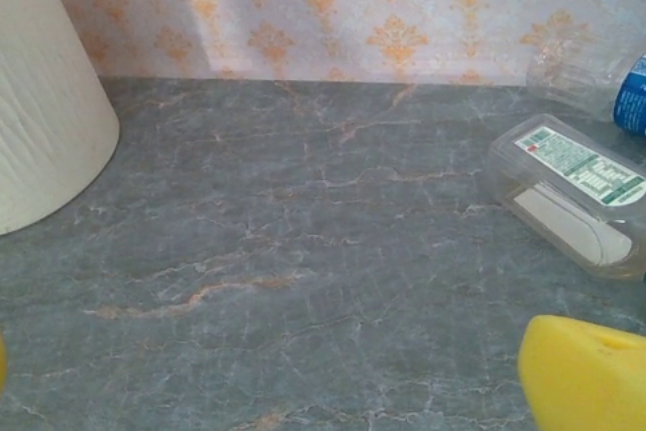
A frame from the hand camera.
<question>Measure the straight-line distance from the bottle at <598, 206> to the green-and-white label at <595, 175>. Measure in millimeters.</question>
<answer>24 mm</answer>
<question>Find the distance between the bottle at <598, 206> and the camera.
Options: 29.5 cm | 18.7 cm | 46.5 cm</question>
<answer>29.5 cm</answer>
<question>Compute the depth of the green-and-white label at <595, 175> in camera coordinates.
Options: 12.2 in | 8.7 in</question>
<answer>12.2 in</answer>
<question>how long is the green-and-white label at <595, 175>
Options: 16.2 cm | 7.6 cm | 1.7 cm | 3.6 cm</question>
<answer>7.6 cm</answer>
